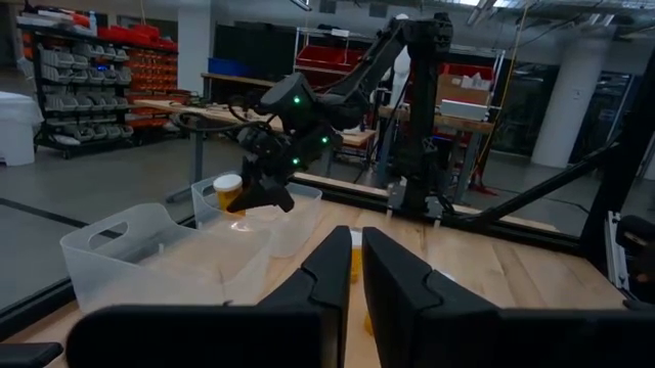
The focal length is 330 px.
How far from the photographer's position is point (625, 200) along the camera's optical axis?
0.647 meters

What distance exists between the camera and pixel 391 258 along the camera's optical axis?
0.266 ft

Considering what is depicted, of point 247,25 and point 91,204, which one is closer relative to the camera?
point 91,204

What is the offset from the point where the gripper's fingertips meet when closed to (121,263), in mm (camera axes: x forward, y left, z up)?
(215, 216, -56)

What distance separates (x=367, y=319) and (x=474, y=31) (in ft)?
16.439

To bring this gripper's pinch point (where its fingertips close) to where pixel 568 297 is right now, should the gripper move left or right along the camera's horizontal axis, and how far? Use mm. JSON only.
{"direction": "right", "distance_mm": 373}

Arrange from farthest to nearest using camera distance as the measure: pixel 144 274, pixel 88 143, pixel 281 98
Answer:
pixel 88 143 → pixel 281 98 → pixel 144 274

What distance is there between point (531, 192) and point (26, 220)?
9.169 ft

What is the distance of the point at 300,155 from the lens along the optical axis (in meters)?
0.531

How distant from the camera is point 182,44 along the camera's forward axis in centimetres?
466.9

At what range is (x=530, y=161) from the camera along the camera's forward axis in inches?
199.68

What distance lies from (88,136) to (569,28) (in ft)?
19.901

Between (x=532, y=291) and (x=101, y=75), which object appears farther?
(x=101, y=75)

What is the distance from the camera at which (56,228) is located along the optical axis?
2082 mm

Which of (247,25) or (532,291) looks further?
(247,25)

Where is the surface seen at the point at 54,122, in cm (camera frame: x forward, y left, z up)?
(331.3, 278.0, 65.7)

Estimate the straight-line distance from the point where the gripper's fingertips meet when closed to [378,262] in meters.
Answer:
0.026

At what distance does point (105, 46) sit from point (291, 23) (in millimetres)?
2266

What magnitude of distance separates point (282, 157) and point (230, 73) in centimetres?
413.1

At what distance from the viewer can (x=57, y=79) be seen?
10.617 feet

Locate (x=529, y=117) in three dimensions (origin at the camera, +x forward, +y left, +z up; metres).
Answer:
(4.757, -2.893, 1.014)

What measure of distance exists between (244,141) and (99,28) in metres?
4.141

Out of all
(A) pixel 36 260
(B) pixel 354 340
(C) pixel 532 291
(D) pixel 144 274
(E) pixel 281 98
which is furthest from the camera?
(A) pixel 36 260

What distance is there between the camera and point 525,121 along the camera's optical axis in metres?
4.787

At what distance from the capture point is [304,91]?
0.502m

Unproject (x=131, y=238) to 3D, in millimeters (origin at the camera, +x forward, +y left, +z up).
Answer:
(433, 261, -68)

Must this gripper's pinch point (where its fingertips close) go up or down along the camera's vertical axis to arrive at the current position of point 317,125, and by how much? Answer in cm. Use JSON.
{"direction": "up", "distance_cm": 11.8}
